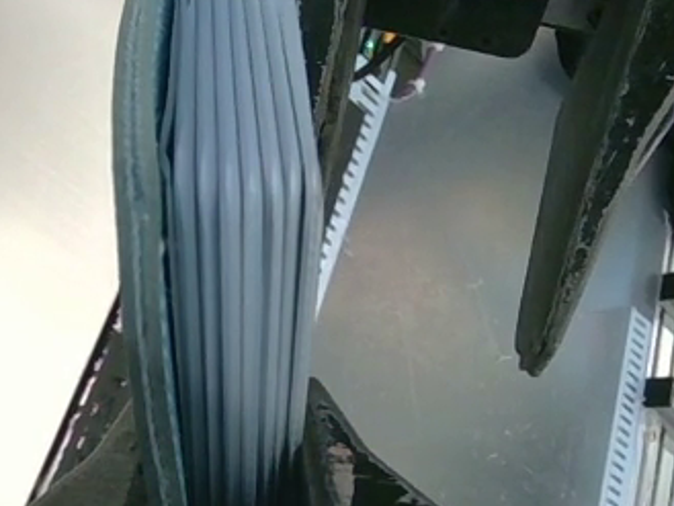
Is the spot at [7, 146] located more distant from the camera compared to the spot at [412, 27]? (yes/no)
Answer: yes
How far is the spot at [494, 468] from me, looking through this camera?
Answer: It's 0.671 m away.
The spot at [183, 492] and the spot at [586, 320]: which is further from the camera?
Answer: The spot at [586, 320], I'd say.
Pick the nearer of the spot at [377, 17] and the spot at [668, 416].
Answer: The spot at [377, 17] is closer to the camera.
